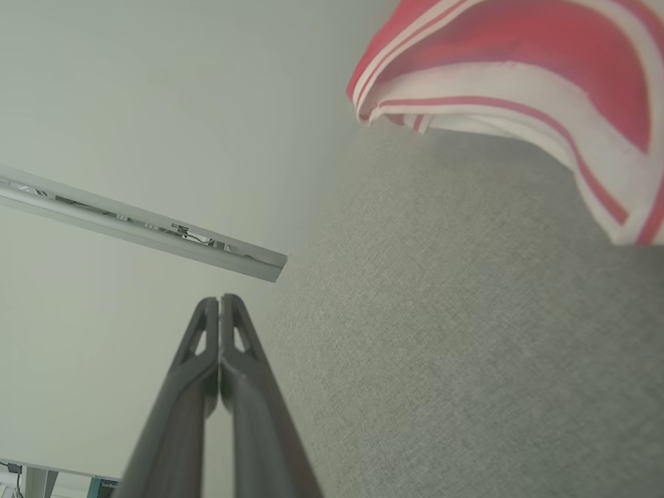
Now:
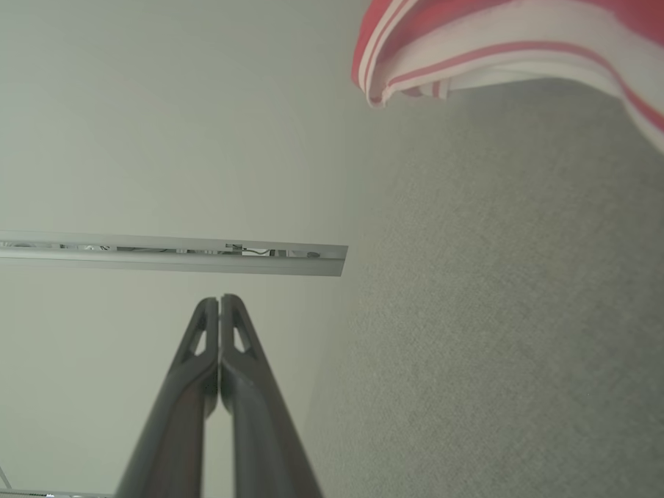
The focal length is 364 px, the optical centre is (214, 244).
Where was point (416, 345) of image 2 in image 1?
[334, 351]
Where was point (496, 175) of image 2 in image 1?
[444, 213]
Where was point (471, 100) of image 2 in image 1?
[438, 143]
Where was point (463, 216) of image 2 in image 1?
[406, 244]
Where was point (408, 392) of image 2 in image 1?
[317, 393]
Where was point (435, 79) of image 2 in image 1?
[421, 112]
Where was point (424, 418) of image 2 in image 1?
[326, 417]
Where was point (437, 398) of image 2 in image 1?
[343, 401]
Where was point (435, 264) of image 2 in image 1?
[370, 282]
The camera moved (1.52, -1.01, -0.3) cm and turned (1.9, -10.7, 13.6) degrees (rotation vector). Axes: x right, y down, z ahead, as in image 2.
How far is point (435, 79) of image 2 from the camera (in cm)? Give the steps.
In image 1: (421, 112)
Lens distortion: small
Corrected for the turn = (421, 112) rotated by (-1.9, 10.7, -13.6) degrees = (476, 51)
Disparity in x = 476 − 435 = 41 px
Pixels from centre = 476 − 214 = 262 px
Depth = (focal length × move right − pixels from centre × move ahead) / disparity = (364 × 1.52 − 262 × (-0.3)) / 41 = (553.28 − (-78.6)) / 41 = 631.88 / 41 = 15.4 cm
